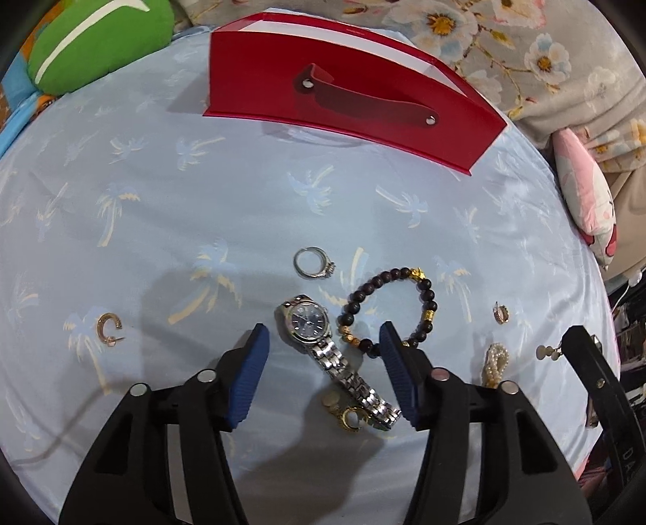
<question>distance from the surface at column 268, row 289 to the surface at column 358, row 158, in cm?</question>
<answer>15</answer>
<question>Straight-line distance, the surface at column 434, row 108 to the surface at column 451, row 72, in cm?</question>
<answer>21</answer>
<question>Need depth of the surface at column 328, row 347 from the camera. [cm]</question>
<answer>13</answer>
<question>how far away is the surface at column 358, row 158 from the camera in this shot
[cm]</question>
<answer>21</answer>
<question>Looking at this photo, what's the depth of the surface at column 403, row 244, in cm?</question>
<answer>18</answer>
